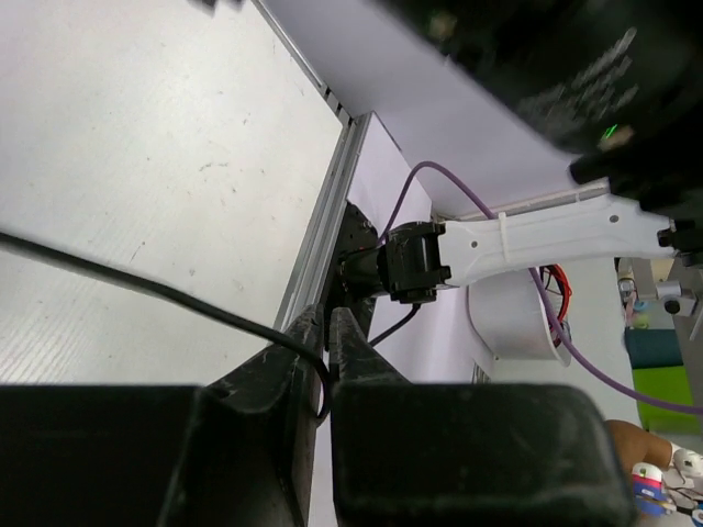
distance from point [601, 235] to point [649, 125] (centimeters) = 29.5
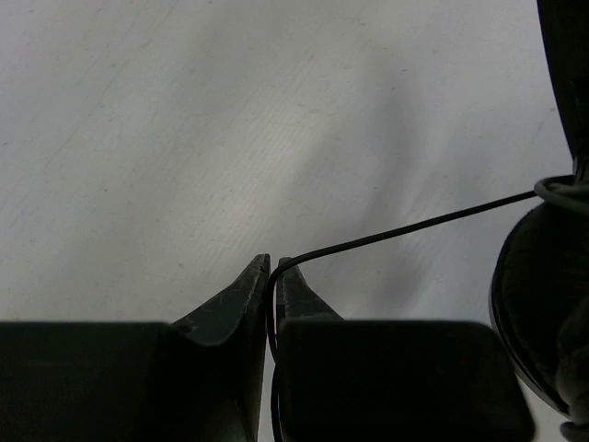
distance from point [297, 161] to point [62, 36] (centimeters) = 15.2
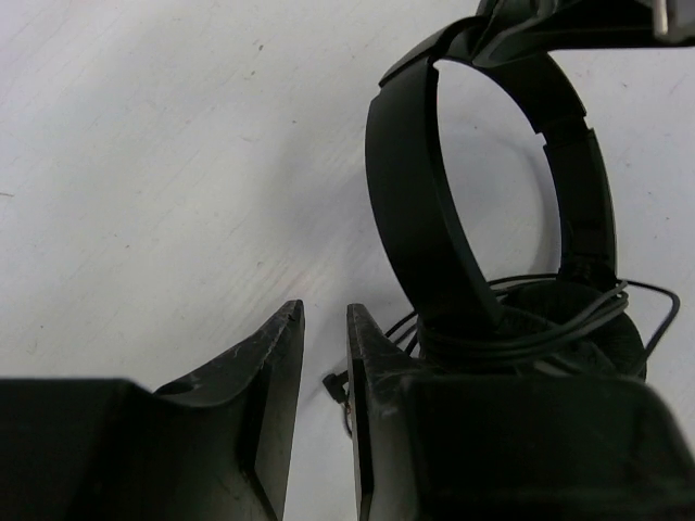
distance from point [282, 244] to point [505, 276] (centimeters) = 12.0
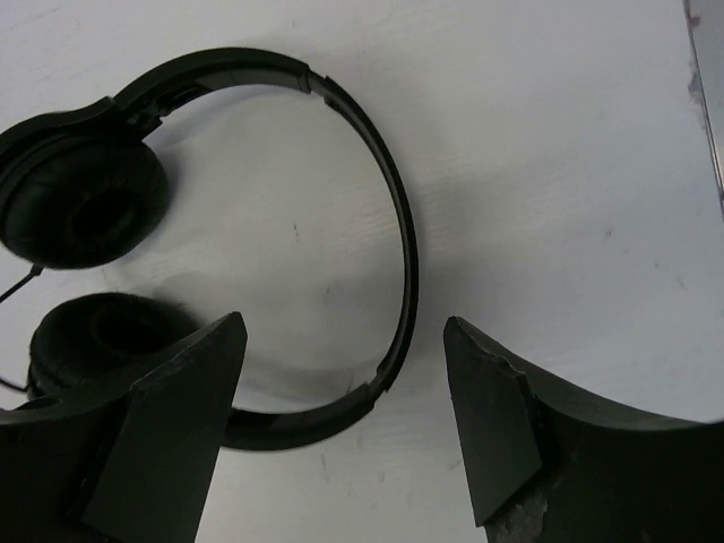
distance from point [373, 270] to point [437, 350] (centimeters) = 4.5
